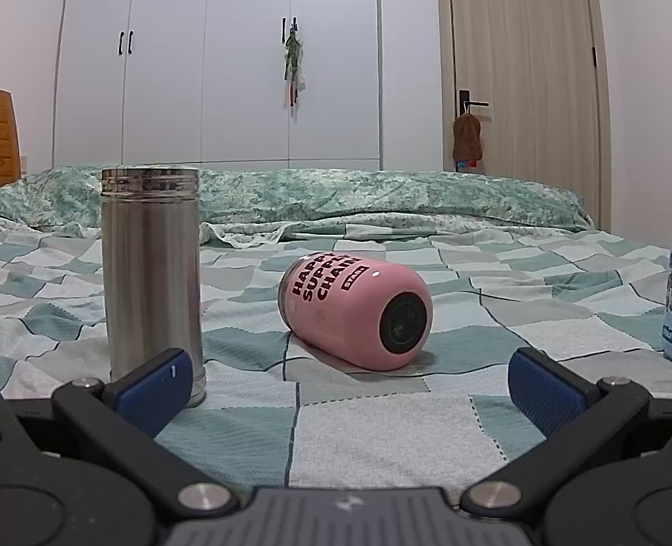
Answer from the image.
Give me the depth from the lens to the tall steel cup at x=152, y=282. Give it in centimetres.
26.4 centimeters

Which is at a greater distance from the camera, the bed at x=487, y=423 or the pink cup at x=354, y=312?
The pink cup

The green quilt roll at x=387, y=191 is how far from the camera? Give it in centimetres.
113.3 centimeters

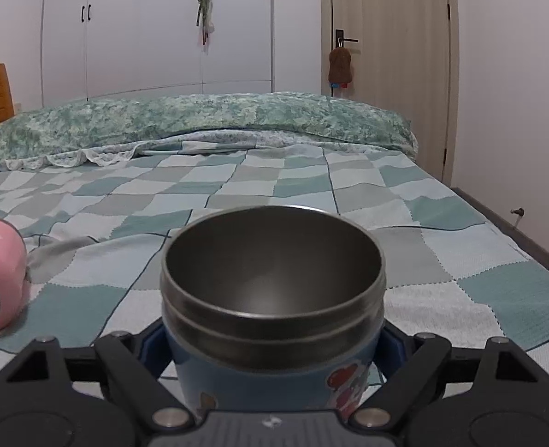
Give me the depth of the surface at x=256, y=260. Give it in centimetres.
13.2 centimeters

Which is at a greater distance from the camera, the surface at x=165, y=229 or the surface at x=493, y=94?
The surface at x=493, y=94

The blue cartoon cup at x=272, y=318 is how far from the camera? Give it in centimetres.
8.0 centimeters

